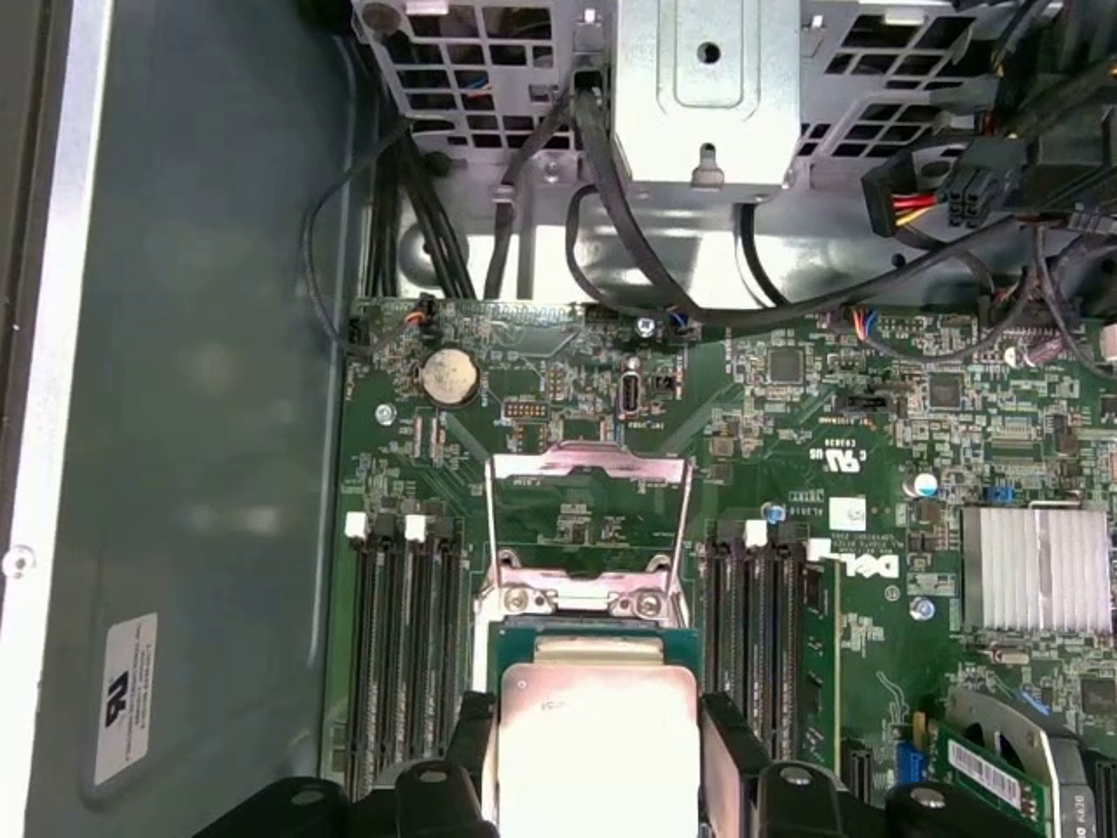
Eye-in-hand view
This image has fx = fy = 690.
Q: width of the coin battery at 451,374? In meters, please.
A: about 0.022 meters
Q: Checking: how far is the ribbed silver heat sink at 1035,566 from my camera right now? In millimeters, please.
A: about 234 millimeters
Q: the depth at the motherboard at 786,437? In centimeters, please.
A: about 25.1 centimeters
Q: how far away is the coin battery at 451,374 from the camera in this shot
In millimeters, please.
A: about 251 millimeters
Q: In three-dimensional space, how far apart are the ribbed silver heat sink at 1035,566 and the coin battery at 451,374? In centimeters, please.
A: about 21.4 centimeters
